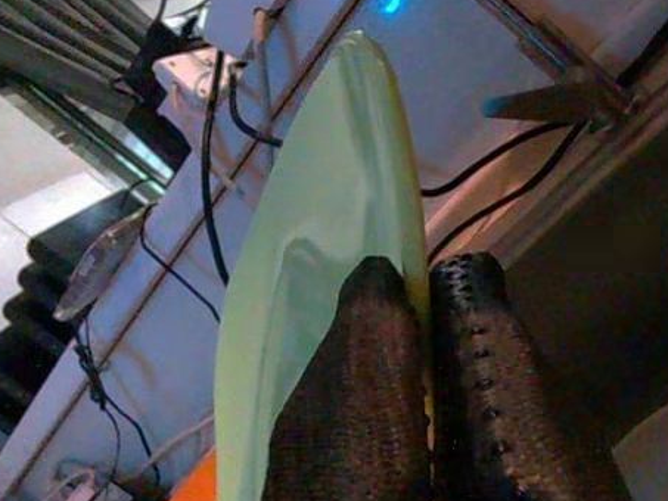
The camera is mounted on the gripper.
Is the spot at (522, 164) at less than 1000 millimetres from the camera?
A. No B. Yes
B. Yes
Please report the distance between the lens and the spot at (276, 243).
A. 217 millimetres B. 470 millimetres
A. 217 millimetres
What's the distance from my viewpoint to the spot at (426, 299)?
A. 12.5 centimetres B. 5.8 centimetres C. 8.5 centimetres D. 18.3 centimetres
C. 8.5 centimetres
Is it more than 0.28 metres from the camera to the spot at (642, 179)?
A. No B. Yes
B. Yes
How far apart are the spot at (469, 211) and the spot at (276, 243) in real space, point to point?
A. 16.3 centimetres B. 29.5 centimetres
B. 29.5 centimetres
